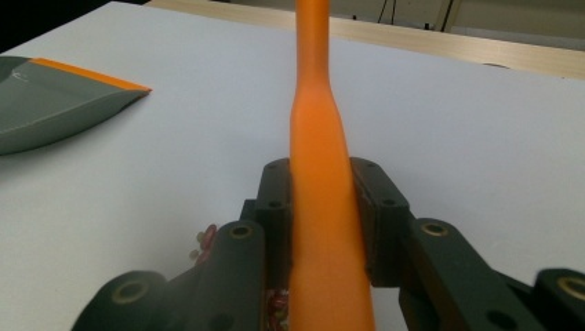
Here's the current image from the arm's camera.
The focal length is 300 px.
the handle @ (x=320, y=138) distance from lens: 3.6 in
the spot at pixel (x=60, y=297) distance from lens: 6.4 in
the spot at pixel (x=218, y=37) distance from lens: 14.3 in
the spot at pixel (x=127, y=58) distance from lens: 13.5 in
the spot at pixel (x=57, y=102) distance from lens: 11.2 in
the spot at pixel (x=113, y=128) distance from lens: 10.1 in
